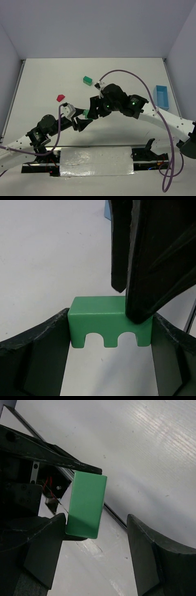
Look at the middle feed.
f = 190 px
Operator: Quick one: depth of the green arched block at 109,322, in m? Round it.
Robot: Approximately 0.13 metres.
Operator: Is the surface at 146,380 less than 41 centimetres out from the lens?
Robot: yes
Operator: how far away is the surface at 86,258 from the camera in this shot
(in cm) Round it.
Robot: Estimated at 50 centimetres.
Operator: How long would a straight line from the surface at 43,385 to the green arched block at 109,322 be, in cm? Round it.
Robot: I'd say 5 centimetres.
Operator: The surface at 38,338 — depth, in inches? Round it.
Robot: I'd estimate 4 inches.
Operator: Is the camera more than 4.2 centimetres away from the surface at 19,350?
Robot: yes
